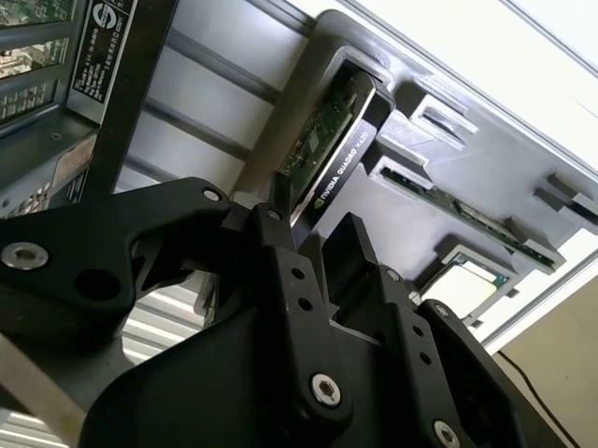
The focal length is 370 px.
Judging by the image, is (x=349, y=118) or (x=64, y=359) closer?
(x=64, y=359)

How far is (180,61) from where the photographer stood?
0.645 feet

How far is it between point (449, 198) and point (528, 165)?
5.1 cm

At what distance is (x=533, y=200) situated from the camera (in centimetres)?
23.4

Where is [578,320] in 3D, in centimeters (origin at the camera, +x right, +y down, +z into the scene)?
(114.5, 39.7, 149.1)

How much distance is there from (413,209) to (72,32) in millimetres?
206

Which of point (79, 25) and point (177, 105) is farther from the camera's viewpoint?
point (177, 105)

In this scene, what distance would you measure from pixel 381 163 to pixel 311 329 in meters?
0.140

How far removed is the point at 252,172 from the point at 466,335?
0.156m

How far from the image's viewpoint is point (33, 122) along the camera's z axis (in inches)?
6.51

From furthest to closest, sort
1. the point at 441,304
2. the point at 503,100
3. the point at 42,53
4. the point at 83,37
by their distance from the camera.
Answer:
the point at 503,100 > the point at 83,37 > the point at 42,53 > the point at 441,304

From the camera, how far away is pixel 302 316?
75 millimetres

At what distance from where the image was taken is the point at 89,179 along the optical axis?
211mm

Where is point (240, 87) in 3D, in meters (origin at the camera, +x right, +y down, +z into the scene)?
(-0.032, -0.075, 0.204)

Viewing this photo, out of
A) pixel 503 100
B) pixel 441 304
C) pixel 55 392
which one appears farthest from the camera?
pixel 503 100

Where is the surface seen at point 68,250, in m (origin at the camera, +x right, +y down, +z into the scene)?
(-0.042, 0.005, 0.067)

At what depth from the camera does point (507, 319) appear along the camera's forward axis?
0.989ft

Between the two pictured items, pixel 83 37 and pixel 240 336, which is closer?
pixel 240 336

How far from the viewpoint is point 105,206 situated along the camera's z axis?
3.21 inches

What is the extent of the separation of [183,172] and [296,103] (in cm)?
8.4

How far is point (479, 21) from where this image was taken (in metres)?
0.186

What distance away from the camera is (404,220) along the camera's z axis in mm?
243

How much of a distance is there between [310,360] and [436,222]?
0.201 metres
